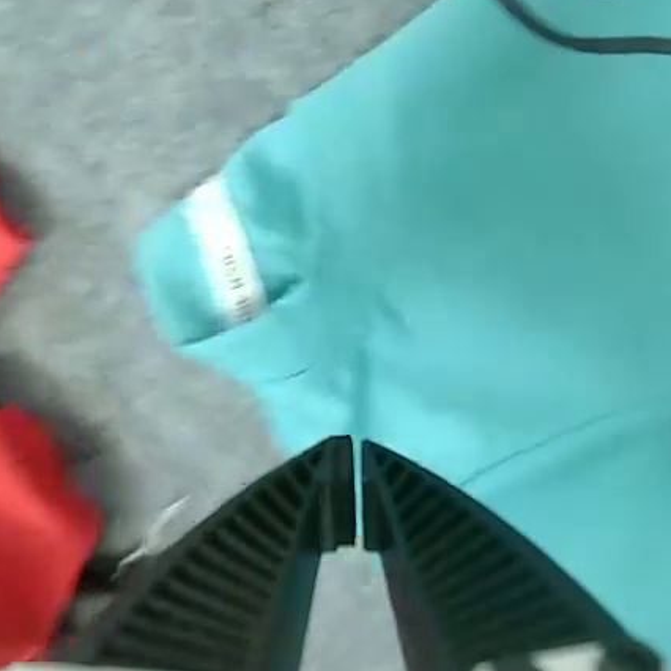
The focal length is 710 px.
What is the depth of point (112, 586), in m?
0.223
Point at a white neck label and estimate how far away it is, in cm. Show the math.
Position in the image: (224, 263)
Edges: (201, 257), (247, 241)
Apparent size = sqrt((247 - 201)^2 + (257 - 241)^2) = 49 px
Physical size: about 1.4 cm
Distance from the camera = focal length * physical size / apparent size = 710 * 1.4 / 49 = 20.3 cm
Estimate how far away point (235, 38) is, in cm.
21.5
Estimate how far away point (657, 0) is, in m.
0.193
